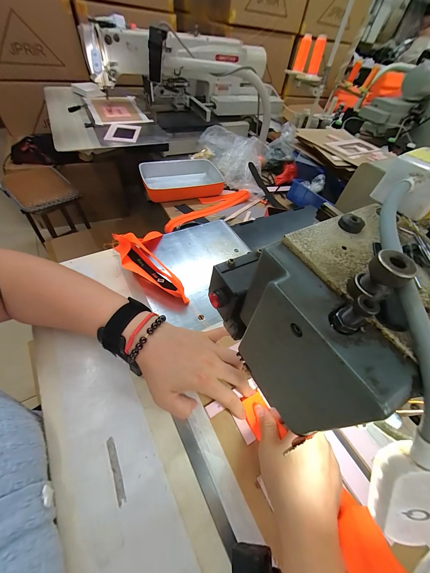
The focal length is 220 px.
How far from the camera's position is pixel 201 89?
1.009m

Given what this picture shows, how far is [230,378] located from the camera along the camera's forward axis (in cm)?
26.5

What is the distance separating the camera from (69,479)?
0.230m

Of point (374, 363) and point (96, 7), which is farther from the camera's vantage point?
point (96, 7)

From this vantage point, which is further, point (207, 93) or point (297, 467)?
point (207, 93)

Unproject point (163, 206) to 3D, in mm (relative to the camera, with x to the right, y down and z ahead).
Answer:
(-163, -254, 686)

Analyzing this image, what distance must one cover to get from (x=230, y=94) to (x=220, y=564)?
149.9 cm

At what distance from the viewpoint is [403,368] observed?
0.320 feet

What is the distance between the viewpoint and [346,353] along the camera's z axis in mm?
102

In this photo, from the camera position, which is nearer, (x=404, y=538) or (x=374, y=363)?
(x=374, y=363)

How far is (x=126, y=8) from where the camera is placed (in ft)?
3.321

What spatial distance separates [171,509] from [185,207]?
0.680 metres

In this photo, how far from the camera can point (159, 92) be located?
3.063 ft

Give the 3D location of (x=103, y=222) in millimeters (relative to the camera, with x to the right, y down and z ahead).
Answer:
(-807, -464, 1562)

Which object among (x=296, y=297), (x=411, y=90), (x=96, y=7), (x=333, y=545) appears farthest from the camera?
(x=411, y=90)

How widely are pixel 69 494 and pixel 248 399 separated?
0.216 meters

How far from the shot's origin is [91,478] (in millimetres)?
233

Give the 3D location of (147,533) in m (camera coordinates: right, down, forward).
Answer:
(-0.067, 0.244, 0.213)

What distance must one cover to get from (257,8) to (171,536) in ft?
8.911

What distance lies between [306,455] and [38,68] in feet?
6.048

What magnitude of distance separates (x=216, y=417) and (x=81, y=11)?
1.705 m

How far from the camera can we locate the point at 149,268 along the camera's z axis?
1.323ft

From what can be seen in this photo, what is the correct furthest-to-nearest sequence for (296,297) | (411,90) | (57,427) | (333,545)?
(411,90), (57,427), (333,545), (296,297)
